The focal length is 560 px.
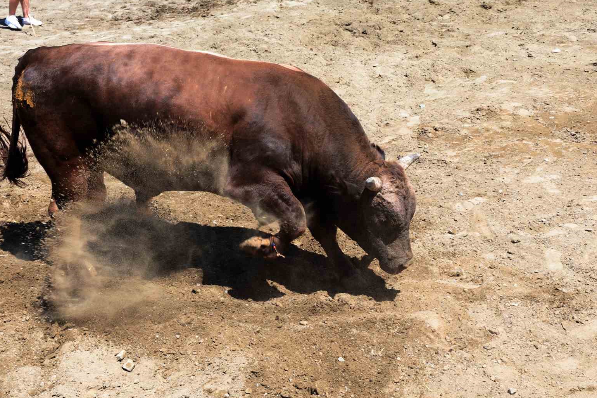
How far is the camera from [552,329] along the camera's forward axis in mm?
4548

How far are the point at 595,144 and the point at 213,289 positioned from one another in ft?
16.0

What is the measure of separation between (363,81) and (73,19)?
612cm

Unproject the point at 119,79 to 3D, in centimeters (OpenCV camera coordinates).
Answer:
(-153, -103, 486)

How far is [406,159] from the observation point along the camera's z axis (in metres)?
5.31

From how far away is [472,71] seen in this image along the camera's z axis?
8.59 metres

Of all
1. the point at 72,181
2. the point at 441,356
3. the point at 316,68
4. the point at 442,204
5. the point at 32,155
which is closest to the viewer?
the point at 441,356

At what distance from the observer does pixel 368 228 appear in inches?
198

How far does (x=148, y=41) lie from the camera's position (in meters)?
9.80

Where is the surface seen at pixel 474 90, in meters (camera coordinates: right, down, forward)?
(2.55, -1.57, 8.18)

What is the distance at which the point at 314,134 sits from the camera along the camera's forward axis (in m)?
4.93

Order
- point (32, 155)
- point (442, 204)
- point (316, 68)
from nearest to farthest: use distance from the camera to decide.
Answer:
point (442, 204), point (32, 155), point (316, 68)

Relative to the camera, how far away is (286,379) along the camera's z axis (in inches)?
165

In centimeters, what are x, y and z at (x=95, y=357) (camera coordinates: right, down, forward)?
(-159, 124, 442)

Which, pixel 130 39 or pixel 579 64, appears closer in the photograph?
pixel 579 64

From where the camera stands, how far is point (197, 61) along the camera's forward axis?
16.4 feet

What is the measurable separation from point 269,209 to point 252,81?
1128mm

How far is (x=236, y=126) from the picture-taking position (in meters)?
4.84

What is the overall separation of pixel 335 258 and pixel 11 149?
3351mm

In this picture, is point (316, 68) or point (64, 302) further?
point (316, 68)

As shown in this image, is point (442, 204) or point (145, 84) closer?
point (145, 84)

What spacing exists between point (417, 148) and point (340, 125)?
95.2 inches

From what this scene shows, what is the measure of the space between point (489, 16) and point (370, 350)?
7.49 meters
